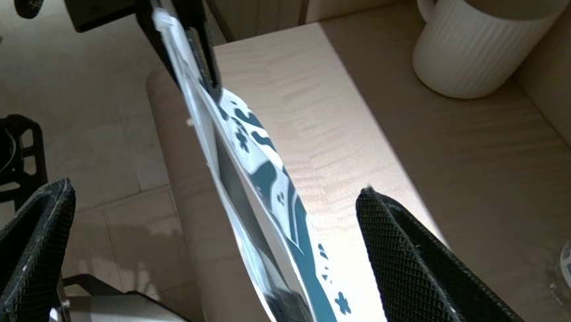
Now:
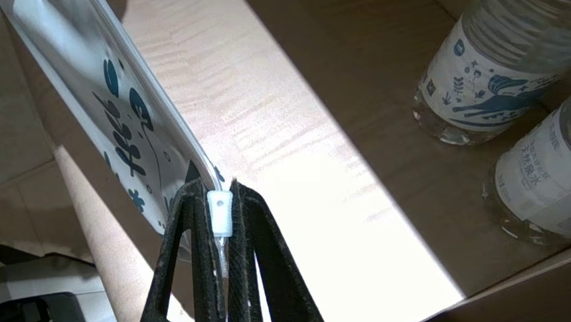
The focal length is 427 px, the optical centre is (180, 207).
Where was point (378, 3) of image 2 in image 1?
[517, 153]
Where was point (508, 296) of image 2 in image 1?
out of view
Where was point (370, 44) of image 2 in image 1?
[506, 196]
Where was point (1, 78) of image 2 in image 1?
[103, 108]
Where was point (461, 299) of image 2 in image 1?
out of view
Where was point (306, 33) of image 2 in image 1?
[440, 175]
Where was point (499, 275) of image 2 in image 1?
out of view
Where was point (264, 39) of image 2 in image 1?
[398, 176]
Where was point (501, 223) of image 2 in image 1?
out of view
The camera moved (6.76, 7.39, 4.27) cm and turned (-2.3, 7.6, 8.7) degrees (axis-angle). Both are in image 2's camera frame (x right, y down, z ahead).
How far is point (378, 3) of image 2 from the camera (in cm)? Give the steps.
In image 1: (517, 153)
Lens distortion: small
Corrected for the turn = (517, 153) rotated by (2.3, -7.6, -8.7) degrees = (424, 99)
Shift in y = 99 - 3 = 96 px
Pixels from centre = 99 - 207 = -108 px
Depth = (focal length * move down - pixels from centre * move ahead) / shift = (427 * 7.39 - (-108) * 4.27) / 96 = (3155.53 - (-461.16)) / 96 = 3616.69 / 96 = 37.7 cm
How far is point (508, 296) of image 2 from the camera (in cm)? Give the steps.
In image 1: out of view, so can't triangulate
Estimated depth: about 21.2 cm
